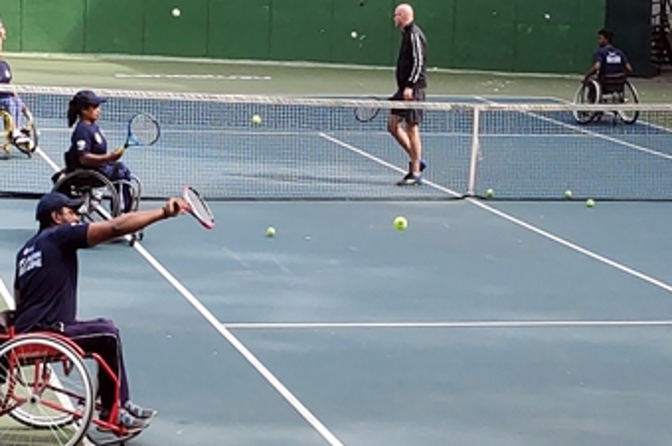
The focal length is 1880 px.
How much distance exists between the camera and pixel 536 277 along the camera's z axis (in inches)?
599

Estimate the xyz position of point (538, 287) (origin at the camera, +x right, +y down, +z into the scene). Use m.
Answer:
(1.59, 0.51, 14.80)

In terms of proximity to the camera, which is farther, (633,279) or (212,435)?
(633,279)

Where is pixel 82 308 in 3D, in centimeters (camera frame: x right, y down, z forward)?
(-178, 60, 1321)

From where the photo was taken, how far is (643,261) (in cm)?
1605

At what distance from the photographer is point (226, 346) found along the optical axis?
12338 mm

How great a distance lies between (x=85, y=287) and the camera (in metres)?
14.0

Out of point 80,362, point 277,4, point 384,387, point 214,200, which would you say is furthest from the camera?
point 277,4

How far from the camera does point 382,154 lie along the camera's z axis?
22687 millimetres

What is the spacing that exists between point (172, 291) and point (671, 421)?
4564mm

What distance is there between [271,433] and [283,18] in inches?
1017

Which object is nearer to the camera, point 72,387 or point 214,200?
point 72,387

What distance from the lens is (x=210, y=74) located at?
3296cm

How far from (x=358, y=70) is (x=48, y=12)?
5920mm

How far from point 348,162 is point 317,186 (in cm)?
208

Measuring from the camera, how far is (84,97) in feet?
49.7

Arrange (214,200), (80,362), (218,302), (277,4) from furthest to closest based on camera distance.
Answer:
(277,4) > (214,200) > (218,302) > (80,362)

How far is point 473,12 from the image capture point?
35689 mm

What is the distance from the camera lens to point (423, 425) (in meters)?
10.6

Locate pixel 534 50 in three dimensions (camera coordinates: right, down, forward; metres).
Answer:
(3.79, -3.30, 35.81)

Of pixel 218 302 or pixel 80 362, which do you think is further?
pixel 218 302

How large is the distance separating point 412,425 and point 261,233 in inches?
250

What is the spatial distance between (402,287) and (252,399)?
12.4 feet
